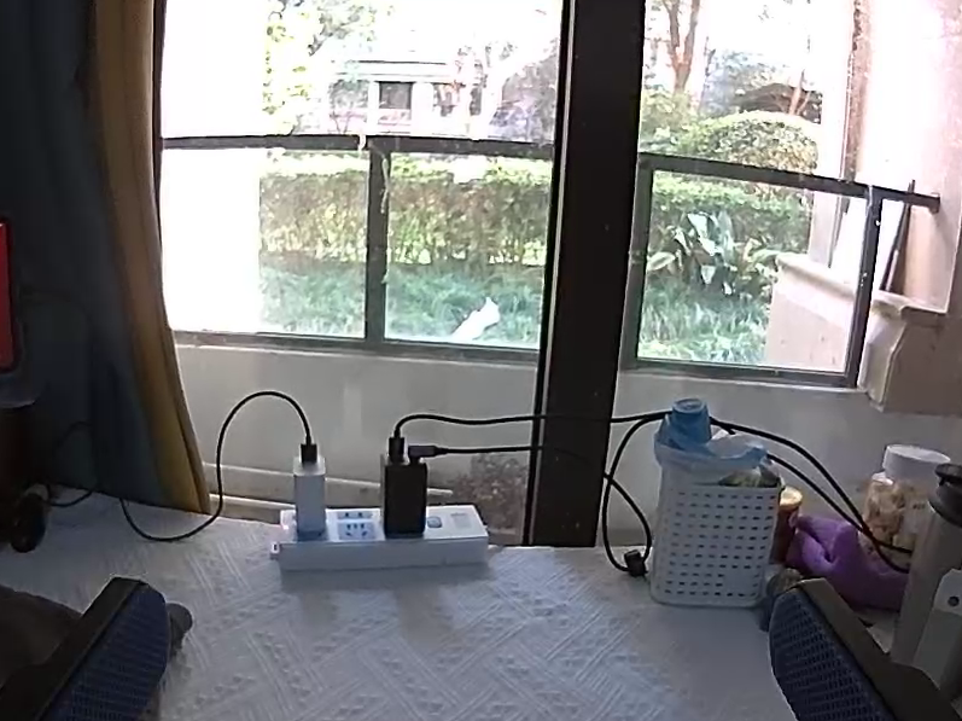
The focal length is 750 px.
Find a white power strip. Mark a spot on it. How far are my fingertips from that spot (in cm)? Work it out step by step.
Where the fingertips would meet: at (472, 579), depth ≈ 12.9 cm
White power strip: at (453, 528), depth ≈ 67.2 cm
Ahead = object depth - fingertip depth = 67.2 - 12.9 = 54.3 cm
Right of the fingertips ≈ -1.3 cm
Down from the fingertips ≈ 10.4 cm
Straight-line distance = √(ahead² + right² + down²) = √(54.3² + (-1.3)² + 10.4²) = 55.3 cm
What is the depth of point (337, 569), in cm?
63.6
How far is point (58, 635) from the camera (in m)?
0.451
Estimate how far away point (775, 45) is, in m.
1.870
